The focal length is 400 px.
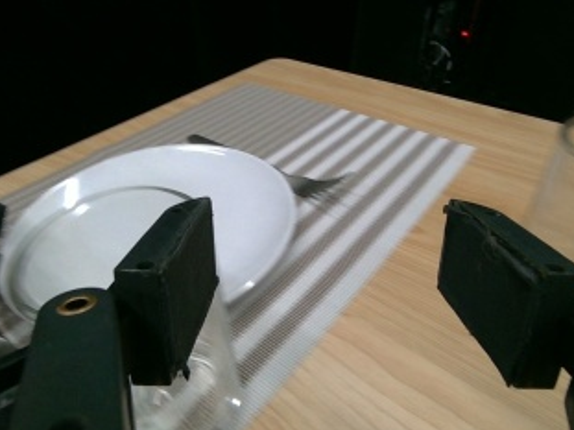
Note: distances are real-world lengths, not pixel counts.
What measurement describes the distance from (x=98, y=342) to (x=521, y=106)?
1.843 m

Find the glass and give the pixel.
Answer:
(189, 394)

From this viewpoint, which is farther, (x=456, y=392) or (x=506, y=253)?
(x=456, y=392)

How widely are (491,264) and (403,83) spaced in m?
1.514

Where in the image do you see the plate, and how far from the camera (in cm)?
[235, 203], 31.4 cm

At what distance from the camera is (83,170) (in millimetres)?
341

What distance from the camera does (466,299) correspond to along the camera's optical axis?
94 mm

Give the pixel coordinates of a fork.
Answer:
[310,181]

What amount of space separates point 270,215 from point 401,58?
1.321 metres

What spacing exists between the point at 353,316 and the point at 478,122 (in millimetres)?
286

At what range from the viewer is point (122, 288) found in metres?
0.071

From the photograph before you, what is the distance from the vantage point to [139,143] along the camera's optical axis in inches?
16.29

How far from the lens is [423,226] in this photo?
0.966ft

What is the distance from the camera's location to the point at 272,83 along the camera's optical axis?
521 mm

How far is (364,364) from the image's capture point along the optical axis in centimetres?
21.2

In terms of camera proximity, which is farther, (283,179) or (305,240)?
(283,179)

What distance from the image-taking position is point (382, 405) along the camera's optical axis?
0.195 metres

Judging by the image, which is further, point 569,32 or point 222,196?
point 569,32

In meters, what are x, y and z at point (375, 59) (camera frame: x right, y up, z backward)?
(0.327, 0.571, -1.466)

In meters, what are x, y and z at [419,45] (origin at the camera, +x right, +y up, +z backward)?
(0.466, 0.596, -1.391)
